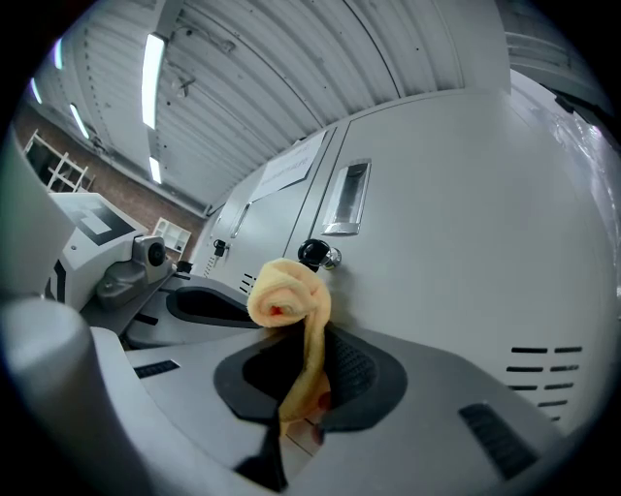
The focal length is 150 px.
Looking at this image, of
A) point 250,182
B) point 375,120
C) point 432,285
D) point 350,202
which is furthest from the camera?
point 250,182

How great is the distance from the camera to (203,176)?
257.1 centimetres

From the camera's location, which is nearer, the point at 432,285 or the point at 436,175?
the point at 432,285

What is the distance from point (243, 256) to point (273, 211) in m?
0.098

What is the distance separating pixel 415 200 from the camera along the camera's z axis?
0.103m

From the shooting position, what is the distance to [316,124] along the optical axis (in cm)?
115.9

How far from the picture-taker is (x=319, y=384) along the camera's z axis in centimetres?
8.8

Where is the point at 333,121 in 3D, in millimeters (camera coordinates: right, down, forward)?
(198, -1171, 1088)

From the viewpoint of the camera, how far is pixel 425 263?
8.4cm

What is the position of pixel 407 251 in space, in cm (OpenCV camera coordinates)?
(6.8, 0.1, 9.4)

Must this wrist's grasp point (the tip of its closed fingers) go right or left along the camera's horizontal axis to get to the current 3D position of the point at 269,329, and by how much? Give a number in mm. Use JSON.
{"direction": "left", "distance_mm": 21}

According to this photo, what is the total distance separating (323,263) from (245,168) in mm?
2564

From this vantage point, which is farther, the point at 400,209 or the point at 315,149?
the point at 315,149

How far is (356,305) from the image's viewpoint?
10.2cm

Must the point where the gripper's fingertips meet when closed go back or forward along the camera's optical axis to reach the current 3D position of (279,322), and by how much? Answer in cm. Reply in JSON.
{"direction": "back", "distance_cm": 1.8}

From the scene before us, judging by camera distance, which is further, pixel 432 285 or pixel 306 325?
pixel 306 325

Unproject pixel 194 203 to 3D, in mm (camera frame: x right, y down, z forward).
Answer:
(-3765, -1465, 3893)

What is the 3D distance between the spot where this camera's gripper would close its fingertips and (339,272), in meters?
0.048

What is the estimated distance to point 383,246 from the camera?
0.351 ft

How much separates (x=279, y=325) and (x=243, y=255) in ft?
0.656

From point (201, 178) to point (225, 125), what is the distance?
1.959 metres

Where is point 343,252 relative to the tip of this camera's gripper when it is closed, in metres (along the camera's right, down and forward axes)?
(0.035, -0.050, 0.022)

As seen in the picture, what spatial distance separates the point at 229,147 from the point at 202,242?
2.877 meters

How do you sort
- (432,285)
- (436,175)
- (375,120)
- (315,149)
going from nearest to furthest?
(432,285), (436,175), (375,120), (315,149)

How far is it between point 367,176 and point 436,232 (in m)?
0.095

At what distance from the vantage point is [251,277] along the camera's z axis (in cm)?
20.6

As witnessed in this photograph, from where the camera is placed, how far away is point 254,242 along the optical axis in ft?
0.802
